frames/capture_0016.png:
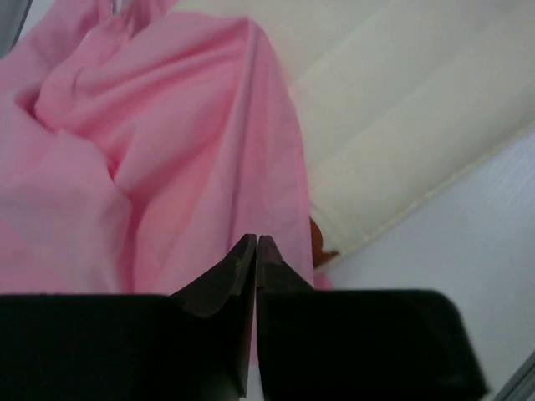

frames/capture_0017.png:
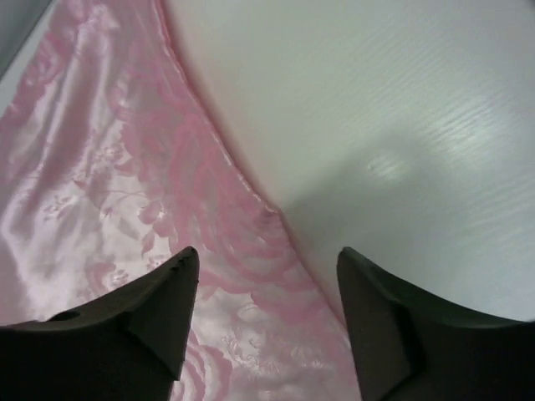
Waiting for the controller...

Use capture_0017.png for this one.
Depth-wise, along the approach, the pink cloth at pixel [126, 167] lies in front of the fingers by fourteen centimetres.
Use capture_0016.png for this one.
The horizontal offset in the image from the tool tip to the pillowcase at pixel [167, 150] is eight centimetres left.
